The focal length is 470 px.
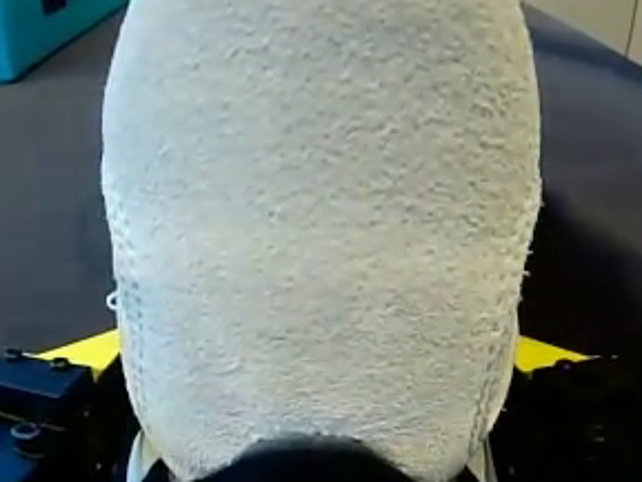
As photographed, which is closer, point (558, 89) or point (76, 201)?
point (76, 201)

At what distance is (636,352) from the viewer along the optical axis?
137 mm

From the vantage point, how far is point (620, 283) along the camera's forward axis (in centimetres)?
16.5

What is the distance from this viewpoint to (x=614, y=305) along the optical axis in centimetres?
15.6

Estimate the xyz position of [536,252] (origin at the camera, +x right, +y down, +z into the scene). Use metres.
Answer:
(0.090, 0.007, 0.183)

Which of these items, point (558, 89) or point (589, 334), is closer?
point (589, 334)

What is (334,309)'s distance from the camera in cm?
5.3

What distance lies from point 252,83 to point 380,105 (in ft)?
0.043

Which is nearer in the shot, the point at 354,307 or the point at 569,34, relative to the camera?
the point at 354,307

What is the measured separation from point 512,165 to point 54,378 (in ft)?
0.249

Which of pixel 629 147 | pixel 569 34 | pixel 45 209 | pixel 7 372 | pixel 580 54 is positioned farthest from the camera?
pixel 569 34

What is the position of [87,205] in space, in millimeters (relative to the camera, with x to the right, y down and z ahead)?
(-111, -13, 205)

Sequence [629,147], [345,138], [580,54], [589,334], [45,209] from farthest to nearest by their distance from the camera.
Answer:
[580,54] → [629,147] → [45,209] → [589,334] → [345,138]

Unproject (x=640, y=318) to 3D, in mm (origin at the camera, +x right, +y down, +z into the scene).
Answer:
(121, 36, 149)

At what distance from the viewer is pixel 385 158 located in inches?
1.86

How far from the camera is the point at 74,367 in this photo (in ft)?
0.241

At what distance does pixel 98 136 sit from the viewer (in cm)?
26.0

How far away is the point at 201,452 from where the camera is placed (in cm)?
6.1

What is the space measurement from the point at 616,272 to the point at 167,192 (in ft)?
0.612

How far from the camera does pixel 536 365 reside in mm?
81

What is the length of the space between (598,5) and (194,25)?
255.7cm

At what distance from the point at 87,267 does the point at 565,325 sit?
0.181 m

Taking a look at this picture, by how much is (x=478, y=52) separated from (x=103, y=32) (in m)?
0.553
